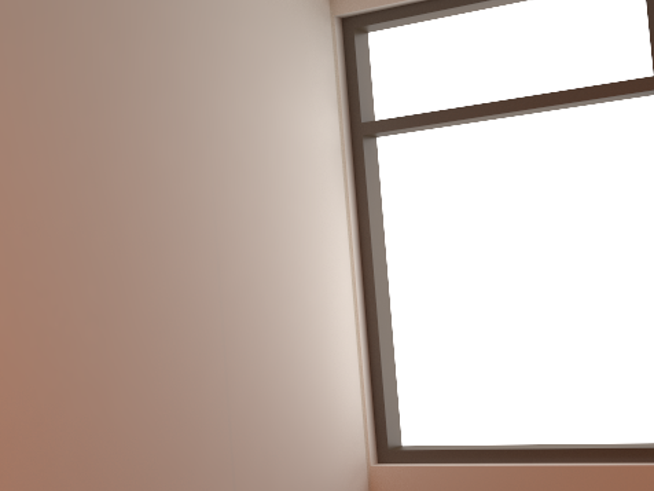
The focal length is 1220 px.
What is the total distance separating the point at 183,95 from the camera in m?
4.79

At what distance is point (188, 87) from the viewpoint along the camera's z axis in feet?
15.8

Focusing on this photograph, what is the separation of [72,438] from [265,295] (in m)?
1.36

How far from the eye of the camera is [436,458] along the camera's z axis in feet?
19.0

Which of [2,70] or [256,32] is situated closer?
[2,70]

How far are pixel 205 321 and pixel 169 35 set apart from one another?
1.13 metres

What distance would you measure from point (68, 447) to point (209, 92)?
1628mm

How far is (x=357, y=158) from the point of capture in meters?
6.01

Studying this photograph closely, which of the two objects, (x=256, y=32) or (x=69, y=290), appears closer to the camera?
(x=69, y=290)

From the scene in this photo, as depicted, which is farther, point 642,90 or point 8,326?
point 642,90

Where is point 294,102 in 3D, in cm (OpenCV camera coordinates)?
(-15, -66, 556)

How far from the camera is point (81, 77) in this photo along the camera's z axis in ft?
13.9

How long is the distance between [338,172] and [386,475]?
57.7 inches

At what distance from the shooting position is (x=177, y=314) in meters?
4.62

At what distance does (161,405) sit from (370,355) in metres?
1.70

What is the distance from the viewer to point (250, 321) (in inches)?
200

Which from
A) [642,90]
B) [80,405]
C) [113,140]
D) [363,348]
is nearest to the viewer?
[80,405]

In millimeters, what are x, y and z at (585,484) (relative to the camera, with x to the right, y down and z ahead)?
(1133, 1045, 5369)

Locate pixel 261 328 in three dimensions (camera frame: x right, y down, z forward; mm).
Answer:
(-275, 346, 5141)

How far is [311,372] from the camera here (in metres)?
5.47

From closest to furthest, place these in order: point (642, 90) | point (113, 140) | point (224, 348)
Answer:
point (113, 140)
point (224, 348)
point (642, 90)

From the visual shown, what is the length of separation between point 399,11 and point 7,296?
2786 millimetres

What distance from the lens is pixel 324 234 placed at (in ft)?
18.7
